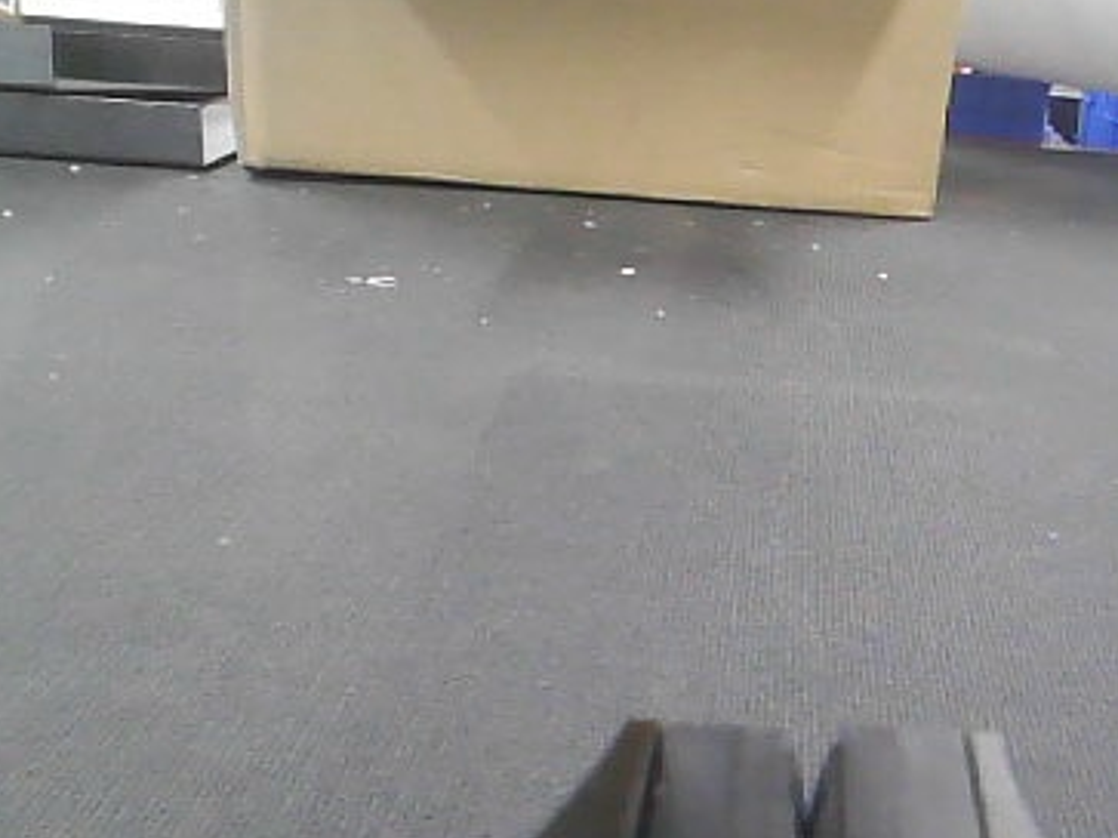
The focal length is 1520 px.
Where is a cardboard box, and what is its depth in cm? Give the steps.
Location: (672, 16)
Edges: (232, 24), (956, 24)
Size in the image = 956 - 232 = 724 px
Actual size: about 43.2 cm
Distance from the camera = focal length * actual size / size in the image = 1520 * 43.2 / 724 = 90.7 cm
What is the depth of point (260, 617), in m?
0.428
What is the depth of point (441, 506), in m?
0.509
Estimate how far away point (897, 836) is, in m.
0.096
